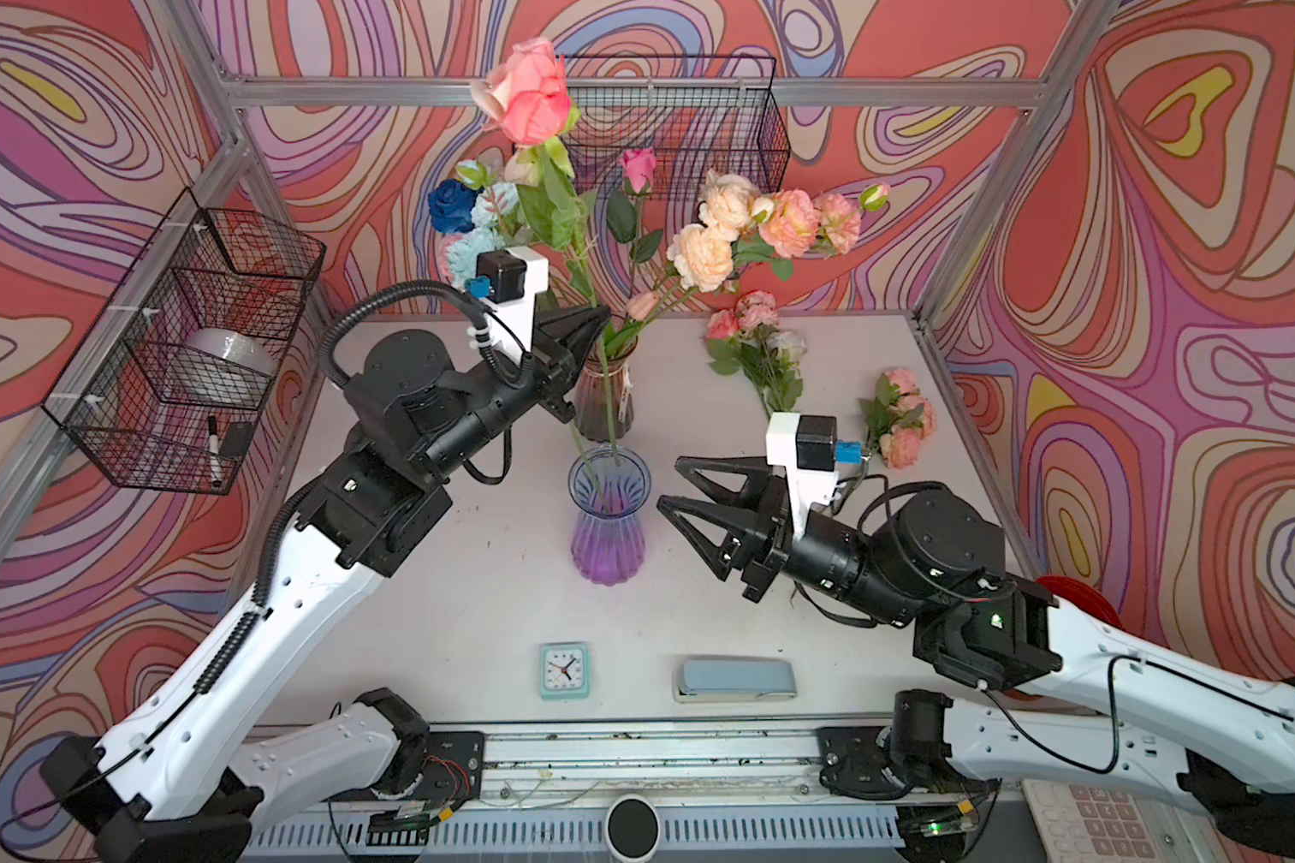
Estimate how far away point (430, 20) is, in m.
0.873
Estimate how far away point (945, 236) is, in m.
1.158
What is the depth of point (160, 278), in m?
0.744
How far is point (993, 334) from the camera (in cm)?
109.2
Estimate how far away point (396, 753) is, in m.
0.632
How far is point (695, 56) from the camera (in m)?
0.924
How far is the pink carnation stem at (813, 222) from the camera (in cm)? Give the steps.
Edges: (735, 257), (891, 188)
Physical span ≈ 18.7 cm
Span in the image = √((891 − 735)² + (257 − 188)²) = 171 px
Focal length ≈ 630 px
Distance from the camera = focal length × physical span / span in the image = 630 × 18.7 / 171 = 68.9 cm
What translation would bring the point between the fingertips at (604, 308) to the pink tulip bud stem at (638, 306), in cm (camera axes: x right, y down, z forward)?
4.7, -3.1, 26.7
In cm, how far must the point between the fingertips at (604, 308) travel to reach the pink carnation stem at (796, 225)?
28.0
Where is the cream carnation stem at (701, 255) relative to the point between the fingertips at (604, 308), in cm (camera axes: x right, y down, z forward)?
11.1, -7.7, 15.0
